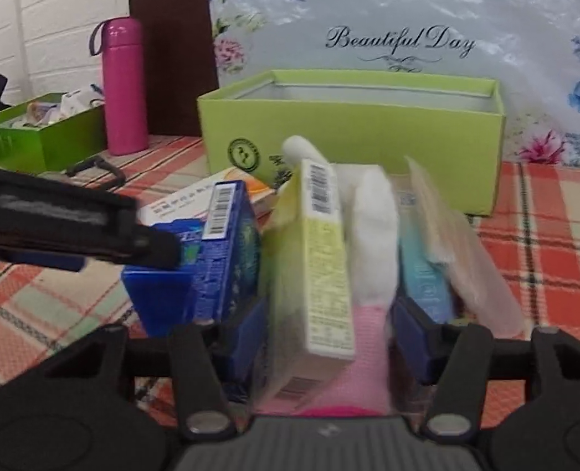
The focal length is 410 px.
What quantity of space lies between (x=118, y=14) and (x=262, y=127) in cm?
42.7

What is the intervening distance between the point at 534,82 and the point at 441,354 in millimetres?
413

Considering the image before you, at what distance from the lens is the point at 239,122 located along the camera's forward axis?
36.9cm

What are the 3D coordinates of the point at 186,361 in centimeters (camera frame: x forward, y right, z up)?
(8.0, -2.1, -2.6)

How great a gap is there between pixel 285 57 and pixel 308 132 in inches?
7.45

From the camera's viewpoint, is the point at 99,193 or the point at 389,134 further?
the point at 389,134

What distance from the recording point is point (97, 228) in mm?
125

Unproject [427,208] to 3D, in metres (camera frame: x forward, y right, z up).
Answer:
(0.221, 0.076, 0.014)

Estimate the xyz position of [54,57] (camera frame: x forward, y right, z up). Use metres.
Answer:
(0.674, -0.483, 0.342)

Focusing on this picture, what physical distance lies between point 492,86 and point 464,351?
40.6 cm

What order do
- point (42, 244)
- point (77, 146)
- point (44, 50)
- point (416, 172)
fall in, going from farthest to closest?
point (44, 50), point (77, 146), point (416, 172), point (42, 244)

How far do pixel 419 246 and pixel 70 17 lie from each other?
74.8cm

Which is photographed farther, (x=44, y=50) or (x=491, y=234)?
(x=44, y=50)

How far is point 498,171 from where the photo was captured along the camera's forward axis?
292 mm

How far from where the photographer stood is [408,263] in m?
0.20

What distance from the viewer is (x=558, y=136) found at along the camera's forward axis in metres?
0.39

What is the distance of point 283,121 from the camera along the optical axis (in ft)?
1.15

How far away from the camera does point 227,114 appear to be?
1.212 ft

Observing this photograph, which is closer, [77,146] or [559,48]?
[559,48]

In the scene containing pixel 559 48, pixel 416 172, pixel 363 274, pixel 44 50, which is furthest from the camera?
pixel 44 50

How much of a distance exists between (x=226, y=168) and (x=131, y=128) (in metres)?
0.23

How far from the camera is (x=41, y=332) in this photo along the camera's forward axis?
0.810 ft

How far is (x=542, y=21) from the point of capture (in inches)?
13.20
